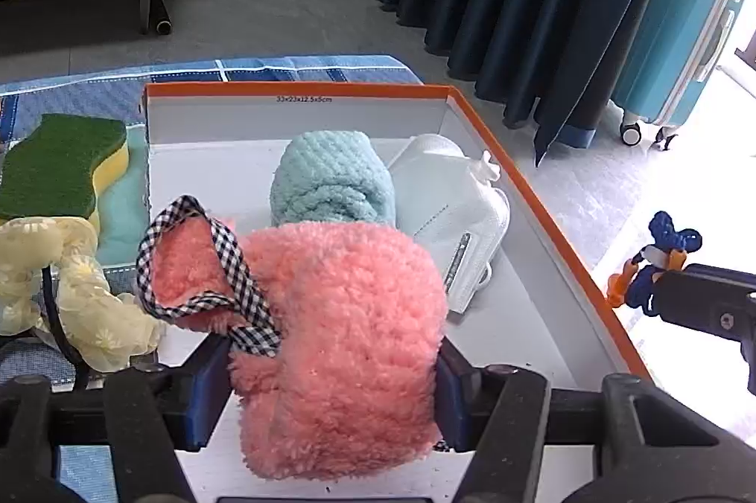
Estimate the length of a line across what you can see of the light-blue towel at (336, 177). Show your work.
Actual size: about 6.0 cm
Edges: (273, 177), (390, 178)
Size in pixels = sqrt((390 - 273)^2 + (178 - 177)^2) = 117 px
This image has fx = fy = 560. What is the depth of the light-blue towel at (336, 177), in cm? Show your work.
Depth = focal length * actual size / size in pixels = 560 * 6.0 / 117 = 28.7 cm
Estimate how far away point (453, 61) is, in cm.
134.7
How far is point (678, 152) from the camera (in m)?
1.347
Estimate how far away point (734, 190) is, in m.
1.277
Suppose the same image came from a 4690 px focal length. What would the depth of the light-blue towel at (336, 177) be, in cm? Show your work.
Depth = focal length * actual size / size in pixels = 4690 * 6.0 / 117 = 240.5 cm
